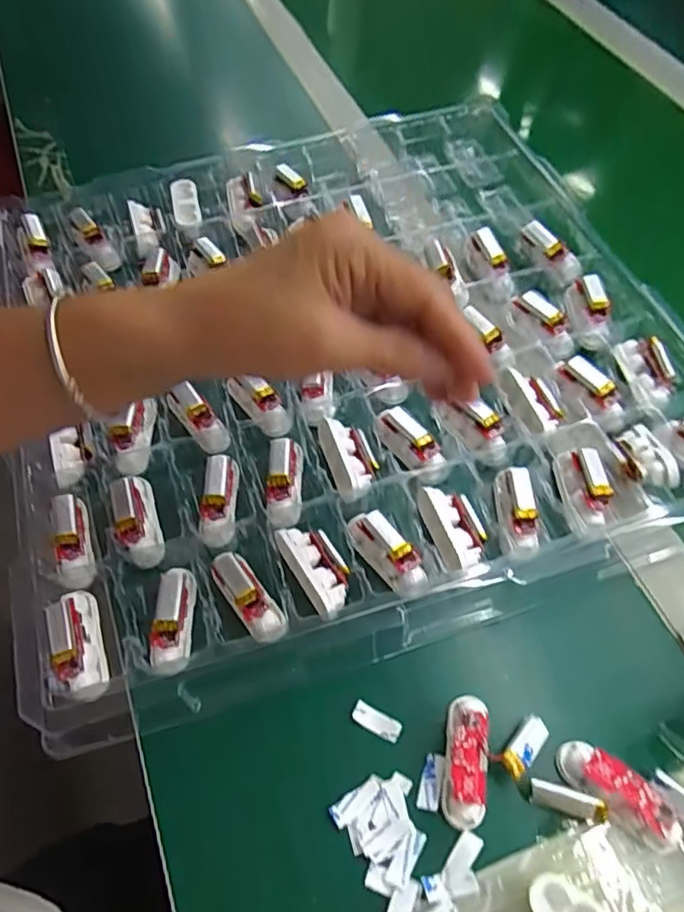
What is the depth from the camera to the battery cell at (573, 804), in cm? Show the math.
Edges: (529, 788), (607, 816)
True size across the view ≈ 4.0 cm
Apparent size = √((607 - 529)² + (816 - 788)²) = 83 px
Focal length ≈ 590 px
Distance = focal length × true size / apparent size = 590 × 4.0 / 83 = 28.4 cm
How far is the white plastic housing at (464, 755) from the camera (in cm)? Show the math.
Edges: (468, 695), (461, 832)
True size across the view ≈ 7.0 cm
Apparent size = √((468 - 461)² + (832 - 695)²) = 137 px
Distance = focal length × true size / apparent size = 590 × 7.0 / 137 = 30.1 cm
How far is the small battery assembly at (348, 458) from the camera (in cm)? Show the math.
Edges: (328, 417), (359, 497)
True size across the view ≈ 5.5 cm
Apparent size = √((359 - 328)² + (497 - 417)²) = 86 px
Distance = focal length × true size / apparent size = 590 × 5.5 / 86 = 37.7 cm
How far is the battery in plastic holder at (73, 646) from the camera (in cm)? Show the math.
Edges: (66, 593), (84, 701)
True size across the view ≈ 6.0 cm
Apparent size = √((84 - 66)² + (701 - 593)²) = 109 px
Distance = focal length × true size / apparent size = 590 × 6.0 / 109 = 32.5 cm
